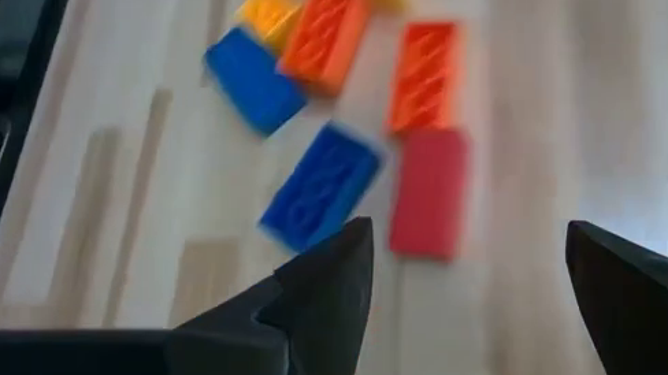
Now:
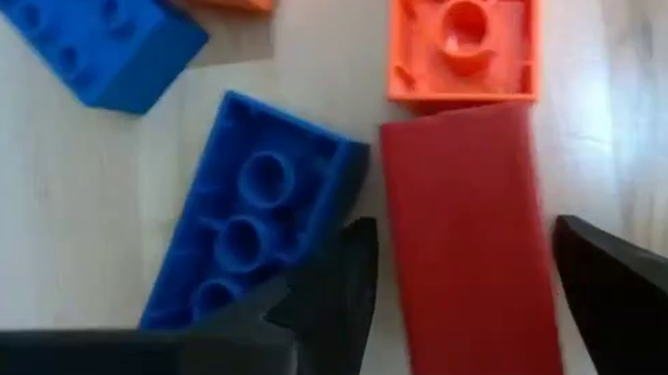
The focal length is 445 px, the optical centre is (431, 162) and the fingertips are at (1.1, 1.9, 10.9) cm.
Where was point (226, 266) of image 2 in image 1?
[307, 197]
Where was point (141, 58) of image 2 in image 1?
[278, 109]
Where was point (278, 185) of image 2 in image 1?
[337, 166]
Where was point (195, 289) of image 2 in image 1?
[290, 206]
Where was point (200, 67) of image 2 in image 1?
[299, 118]
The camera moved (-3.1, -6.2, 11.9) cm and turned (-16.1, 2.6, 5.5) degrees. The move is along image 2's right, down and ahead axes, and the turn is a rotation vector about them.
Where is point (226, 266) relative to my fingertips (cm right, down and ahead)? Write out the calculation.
Same point in image 1: (307, 197)
Lens distortion: small
Corrected for the turn = (307, 197) rotated by (16.1, -2.6, -5.5) degrees = (281, 84)
Disparity in y = 84 - 266 = -182 px
Pixels from centre = 84 - 162 = -78 px
Depth = (focal length * move down - pixels from centre * move ahead) / disparity = (445 * (-6.2) - (-78) * 11.9) / (-182) = (-2759 - (-928.2)) / (-182) = -1830.8 / (-182) = 10.1 cm
Right of the camera = (x - centre x) * depth / focal length = (226 - 431) * 10.1 / 445 = -4.7 cm
Down from the camera = (y - centre y) * depth / focal length = (266 - 162) * 10.1 / 445 = 2.4 cm
From the fingertips = (right, down, depth) - fingertips = (-4.7, 2.4, 10.1) - (1.1, 1.9, 10.9) = (-5.8, 0.5, -0.8) cm
Between the fingers? no
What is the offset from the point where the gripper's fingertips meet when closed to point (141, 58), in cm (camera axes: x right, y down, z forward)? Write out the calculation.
Same point in image 1: (278, 109)
Lens distortion: small
Corrected for the turn = (278, 109) rotated by (16.1, -2.6, -5.5) degrees = (232, -10)
Disparity in x = 232 - 141 = 91 px
Pixels from centre = 232 - 431 = -199 px
Depth = (focal length * move right - pixels from centre * move ahead) / disparity = (445 * (-3.1) - (-199) * 11.9) / 91 = (-1379.5 - (-2368.1)) / 91 = 988.6 / 91 = 10.9 cm
Right of the camera = (x - centre x) * depth / focal length = (141 - 431) * 10.9 / 445 = -7.1 cm
Down from the camera = (y - centre y) * depth / focal length = (58 - 162) * 10.9 / 445 = -2.5 cm
From the fingertips = (right, down, depth) - fingertips = (-7.1, -2.5, 10.9) - (1.1, 1.9, 10.9) = (-8.2, -4.4, 0.0) cm
Between the fingers? no
